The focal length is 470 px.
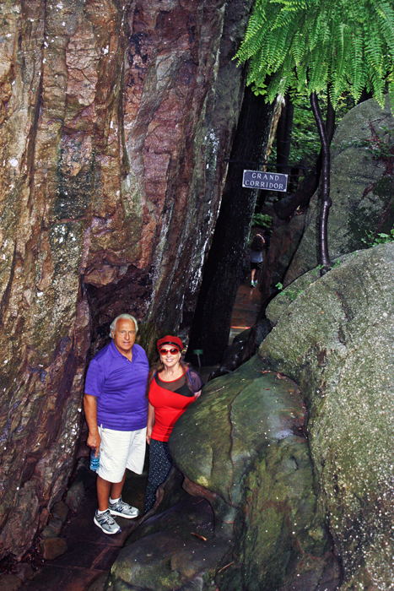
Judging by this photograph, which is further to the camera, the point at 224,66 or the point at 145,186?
the point at 224,66

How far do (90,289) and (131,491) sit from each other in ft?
7.81

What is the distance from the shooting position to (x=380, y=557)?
2686mm

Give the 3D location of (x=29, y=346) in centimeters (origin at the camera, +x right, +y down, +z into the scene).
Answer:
(-152, 46, 423)

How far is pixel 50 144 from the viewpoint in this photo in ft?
13.2

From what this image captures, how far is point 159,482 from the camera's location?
452cm

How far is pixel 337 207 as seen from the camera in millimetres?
6414

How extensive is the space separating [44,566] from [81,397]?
1603 millimetres

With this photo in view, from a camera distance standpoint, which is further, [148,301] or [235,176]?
[235,176]

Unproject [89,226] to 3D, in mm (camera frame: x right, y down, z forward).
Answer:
(-1057, -673, 4582)

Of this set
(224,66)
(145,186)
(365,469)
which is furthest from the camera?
(224,66)

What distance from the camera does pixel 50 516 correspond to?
4887 mm

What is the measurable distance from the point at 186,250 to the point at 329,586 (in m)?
5.06

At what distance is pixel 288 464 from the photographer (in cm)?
341

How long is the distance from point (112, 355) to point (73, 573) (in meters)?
1.99

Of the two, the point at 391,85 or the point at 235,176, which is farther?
the point at 235,176

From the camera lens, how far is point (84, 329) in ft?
16.2

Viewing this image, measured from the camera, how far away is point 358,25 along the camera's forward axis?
152 inches

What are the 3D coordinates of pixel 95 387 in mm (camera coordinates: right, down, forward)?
(-951, 860, 4398)

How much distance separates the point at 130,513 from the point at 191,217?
161 inches

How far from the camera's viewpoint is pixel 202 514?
12.6 feet

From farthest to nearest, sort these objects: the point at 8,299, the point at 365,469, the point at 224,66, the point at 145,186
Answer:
the point at 224,66 → the point at 145,186 → the point at 8,299 → the point at 365,469

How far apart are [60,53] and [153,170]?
1712 mm
